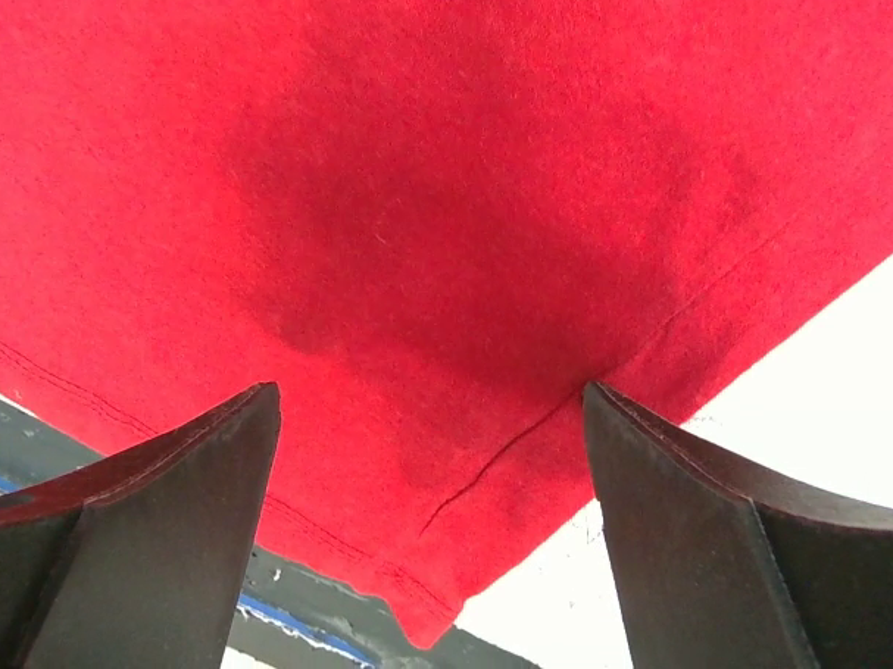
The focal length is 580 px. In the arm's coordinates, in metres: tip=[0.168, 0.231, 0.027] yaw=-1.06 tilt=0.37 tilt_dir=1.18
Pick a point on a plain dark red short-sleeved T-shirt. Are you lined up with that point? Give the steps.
Plain dark red short-sleeved T-shirt: pixel (428, 197)
Where the gripper would land: (438, 372)
Error right in the image ~ -0.002 m
Error up in the image ~ 0.050 m
Image right, in the arm's axes = (cos(yaw), sin(yaw)) = (cos(-1.06), sin(-1.06)) = (0.489, -0.872)
Image up, in the arm's axes = (-sin(yaw), cos(yaw)) = (0.872, 0.489)
Move = error right * image right + error up * image up = -0.002 * (0.489, -0.872) + 0.050 * (0.872, 0.489) = (0.043, 0.026) m
Goal = tip + move = (0.168, 0.231) + (0.043, 0.026) = (0.211, 0.257) m
Distance to move = sqrt(0.043**2 + 0.026**2) = 0.050 m
Lined up (within 0.02 m)? 0.050 >= 0.02, so no
